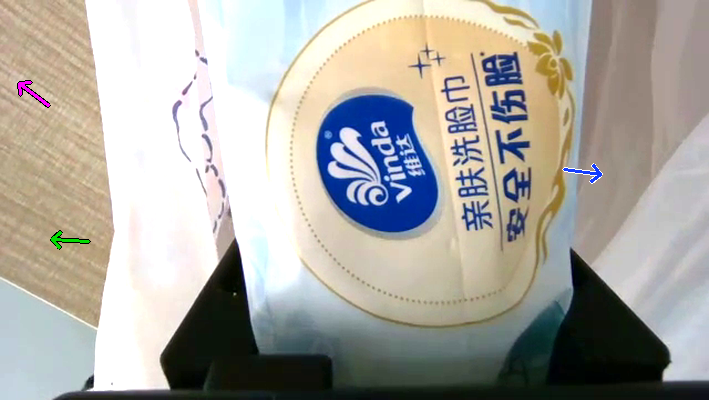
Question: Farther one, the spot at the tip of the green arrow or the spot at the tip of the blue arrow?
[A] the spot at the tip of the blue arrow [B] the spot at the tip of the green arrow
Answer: [A]

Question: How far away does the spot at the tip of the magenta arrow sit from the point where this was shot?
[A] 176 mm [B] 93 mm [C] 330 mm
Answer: [A]

